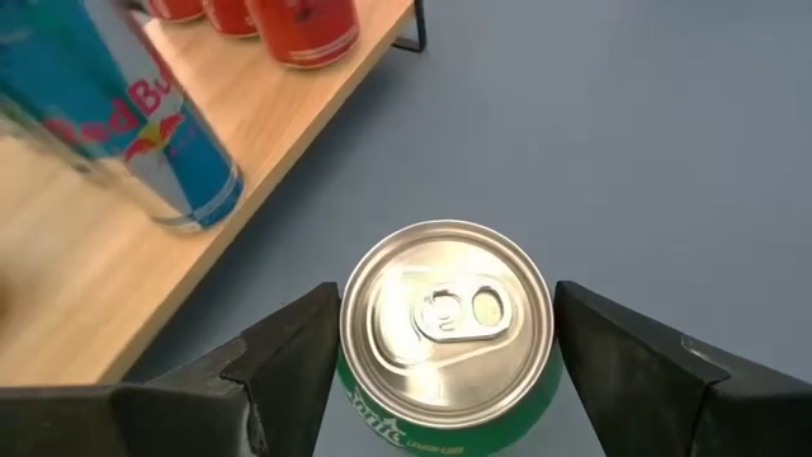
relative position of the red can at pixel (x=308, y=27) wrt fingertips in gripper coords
7.1 cm left, 8.8 cm up, 17.6 cm forward
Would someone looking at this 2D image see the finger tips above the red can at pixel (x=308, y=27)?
no
